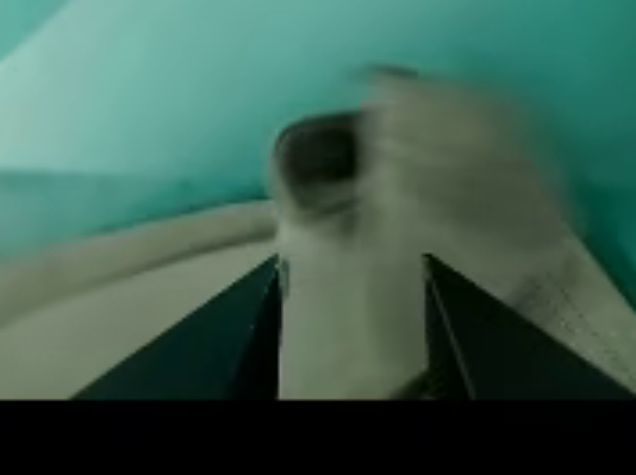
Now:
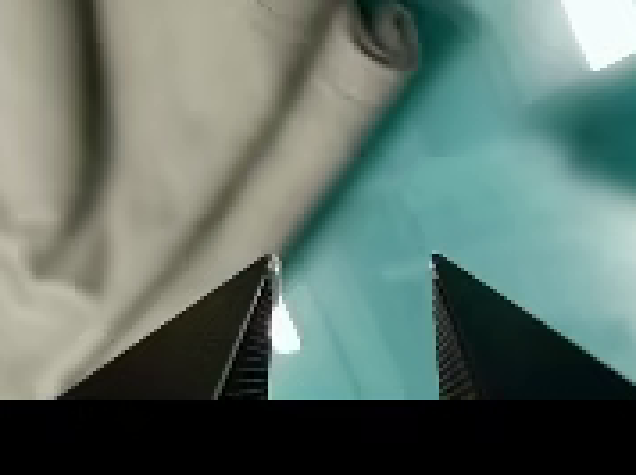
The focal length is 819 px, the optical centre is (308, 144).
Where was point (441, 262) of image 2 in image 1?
on the gripper
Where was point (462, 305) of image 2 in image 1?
on the gripper
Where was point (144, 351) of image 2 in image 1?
on the gripper
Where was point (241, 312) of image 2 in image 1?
on the gripper
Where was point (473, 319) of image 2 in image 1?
on the gripper
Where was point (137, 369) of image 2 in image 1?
on the gripper
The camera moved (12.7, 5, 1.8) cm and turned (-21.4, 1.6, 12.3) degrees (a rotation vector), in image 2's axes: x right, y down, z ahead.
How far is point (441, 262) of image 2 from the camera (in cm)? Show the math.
Match in image 1: it moves with the camera, so can't triangulate
Depth ≈ 15.8 cm
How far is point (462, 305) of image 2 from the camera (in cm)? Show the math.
Match in image 1: it moves with the camera, so can't triangulate
Depth ≈ 13.6 cm
